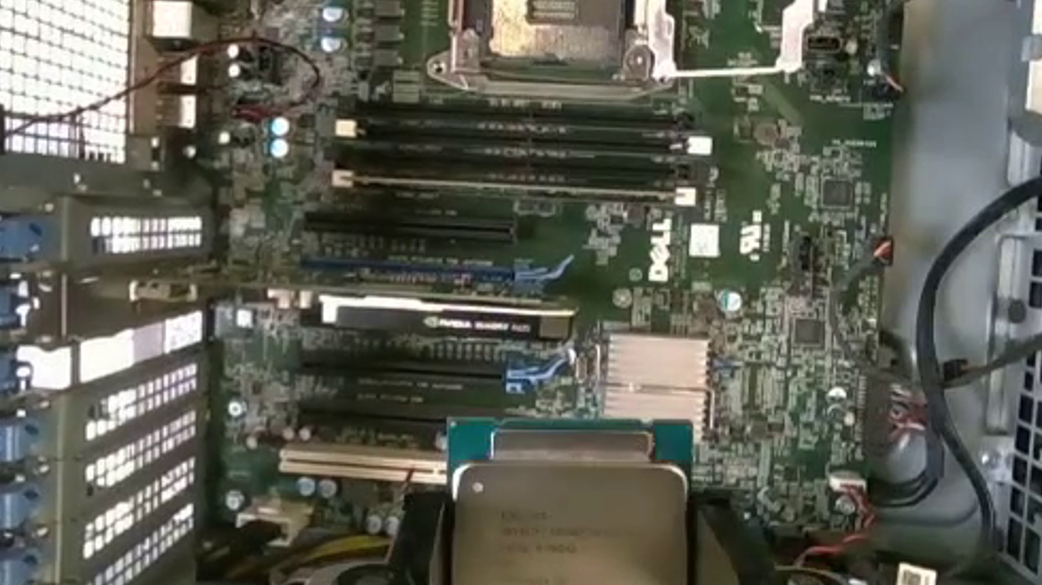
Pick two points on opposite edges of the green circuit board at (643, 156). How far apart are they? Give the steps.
Physical span: about 28.7 cm
Edge pixels: (211, 156), (889, 156)
Span in the image = 889 - 211 = 678 px
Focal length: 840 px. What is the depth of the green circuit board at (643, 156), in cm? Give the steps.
Distance = focal length * physical span / span in the image = 840 * 28.7 / 678 = 35.6 cm
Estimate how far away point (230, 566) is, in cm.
34.4
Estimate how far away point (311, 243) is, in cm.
36.3
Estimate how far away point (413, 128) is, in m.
0.353
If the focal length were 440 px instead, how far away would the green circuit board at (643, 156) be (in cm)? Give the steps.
Distance = focal length * physical span / span in the image = 440 * 28.7 / 678 = 18.6 cm
